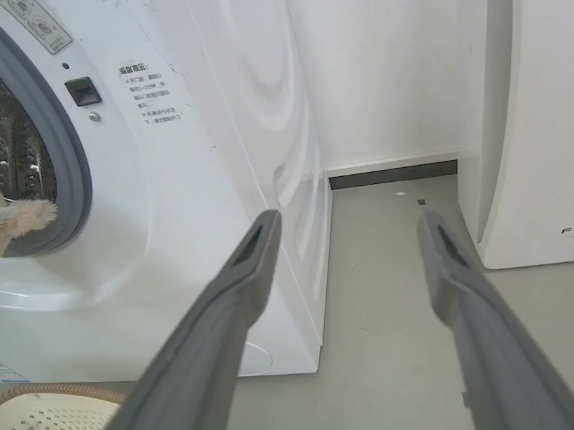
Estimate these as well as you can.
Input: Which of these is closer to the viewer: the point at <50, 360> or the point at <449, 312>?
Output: I'd say the point at <449, 312>.
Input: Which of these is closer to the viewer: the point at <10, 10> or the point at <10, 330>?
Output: I'd say the point at <10, 10>.
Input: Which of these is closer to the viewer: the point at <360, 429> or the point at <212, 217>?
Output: I'd say the point at <212, 217>.
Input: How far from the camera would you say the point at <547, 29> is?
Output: Around 314 mm.
